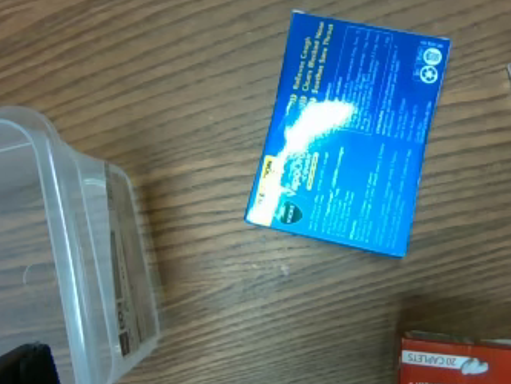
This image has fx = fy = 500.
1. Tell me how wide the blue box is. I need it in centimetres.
approx. 7.7 cm
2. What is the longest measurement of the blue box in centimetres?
approx. 11.0 cm
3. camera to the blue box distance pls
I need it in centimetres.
approx. 24.7 cm
